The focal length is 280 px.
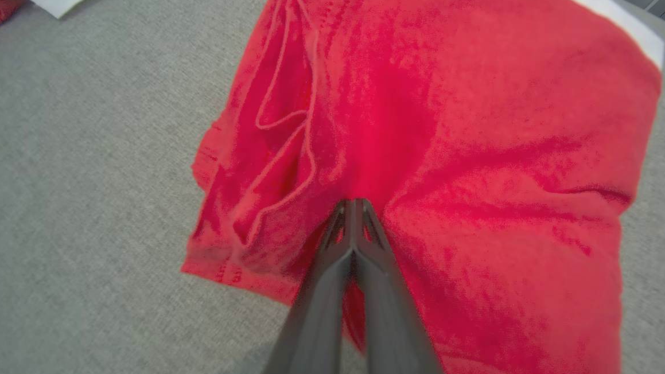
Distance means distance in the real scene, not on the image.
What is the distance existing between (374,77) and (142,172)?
12.0 centimetres

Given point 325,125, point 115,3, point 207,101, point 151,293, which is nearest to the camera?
point 325,125

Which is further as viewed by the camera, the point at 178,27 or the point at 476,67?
the point at 178,27

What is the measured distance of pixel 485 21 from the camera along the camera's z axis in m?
0.096

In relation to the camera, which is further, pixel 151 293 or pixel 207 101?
pixel 207 101

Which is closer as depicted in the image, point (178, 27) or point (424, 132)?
point (424, 132)

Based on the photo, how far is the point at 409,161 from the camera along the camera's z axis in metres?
0.102

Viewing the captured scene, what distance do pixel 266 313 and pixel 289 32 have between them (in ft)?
0.353

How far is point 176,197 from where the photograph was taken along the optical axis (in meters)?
0.135

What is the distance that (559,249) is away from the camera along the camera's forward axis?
0.094 meters

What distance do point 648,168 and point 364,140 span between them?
14.1 cm

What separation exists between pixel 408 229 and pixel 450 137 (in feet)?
0.117

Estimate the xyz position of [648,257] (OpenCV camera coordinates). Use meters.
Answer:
(0.135, 0.030, 0.111)

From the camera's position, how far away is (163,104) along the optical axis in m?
0.152

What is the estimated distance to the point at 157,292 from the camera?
124 mm

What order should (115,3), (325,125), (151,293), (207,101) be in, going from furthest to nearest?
(115,3) → (207,101) → (151,293) → (325,125)

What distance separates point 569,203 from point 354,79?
0.287 feet

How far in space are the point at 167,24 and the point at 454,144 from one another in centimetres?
18.1

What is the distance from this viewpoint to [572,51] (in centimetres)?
9.5

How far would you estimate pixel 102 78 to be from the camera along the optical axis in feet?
0.530

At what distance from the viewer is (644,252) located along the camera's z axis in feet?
0.366

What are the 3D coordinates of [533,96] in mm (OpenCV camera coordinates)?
(70, -31, 94)

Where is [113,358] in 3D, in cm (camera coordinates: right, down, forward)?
(-9.3, 7.3, 11.9)
